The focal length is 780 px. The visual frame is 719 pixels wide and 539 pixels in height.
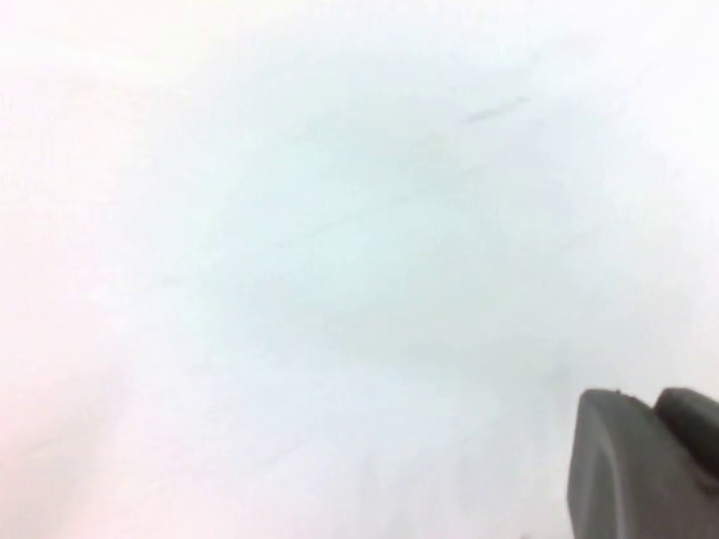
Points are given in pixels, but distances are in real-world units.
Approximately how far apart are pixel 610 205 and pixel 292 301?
15.9 cm

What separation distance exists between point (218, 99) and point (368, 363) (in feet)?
0.402

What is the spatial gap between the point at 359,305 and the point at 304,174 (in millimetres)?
59

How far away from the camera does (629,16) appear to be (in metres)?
0.309

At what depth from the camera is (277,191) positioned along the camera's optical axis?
256 millimetres

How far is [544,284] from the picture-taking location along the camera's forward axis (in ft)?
1.149

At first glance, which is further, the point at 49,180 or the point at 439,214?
the point at 439,214

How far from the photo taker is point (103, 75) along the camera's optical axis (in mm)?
228

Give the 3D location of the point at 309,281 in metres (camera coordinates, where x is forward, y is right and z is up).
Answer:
(0.276, -0.018, -0.004)

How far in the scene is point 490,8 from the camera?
10.66 inches

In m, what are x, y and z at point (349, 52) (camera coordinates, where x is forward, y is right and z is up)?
(0.251, -0.003, 0.069)

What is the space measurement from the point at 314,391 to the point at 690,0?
218 millimetres

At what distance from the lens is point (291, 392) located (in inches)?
11.51

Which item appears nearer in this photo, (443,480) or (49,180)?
(49,180)

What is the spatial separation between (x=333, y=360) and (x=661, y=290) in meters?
0.199

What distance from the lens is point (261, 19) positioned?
238mm

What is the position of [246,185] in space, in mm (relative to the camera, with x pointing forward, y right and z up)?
(251, -36, 27)

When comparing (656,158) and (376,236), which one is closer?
(376,236)

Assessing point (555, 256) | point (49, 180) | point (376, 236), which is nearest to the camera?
point (49, 180)

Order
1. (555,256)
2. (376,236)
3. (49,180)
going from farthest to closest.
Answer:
(555,256), (376,236), (49,180)

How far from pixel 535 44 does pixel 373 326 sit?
12.0 centimetres

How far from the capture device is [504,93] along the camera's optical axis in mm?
290

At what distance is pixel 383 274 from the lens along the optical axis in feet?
0.961
